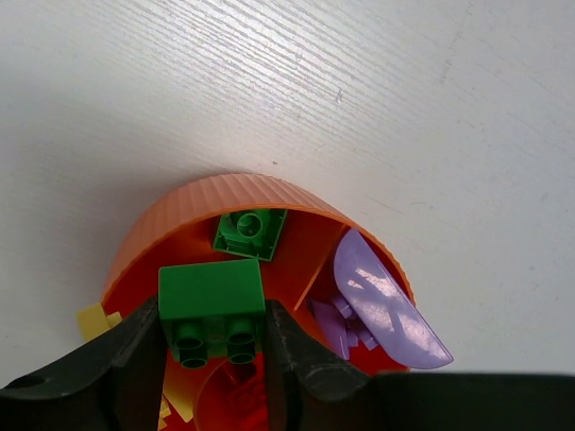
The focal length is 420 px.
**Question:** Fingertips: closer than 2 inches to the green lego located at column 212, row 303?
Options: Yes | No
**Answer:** Yes

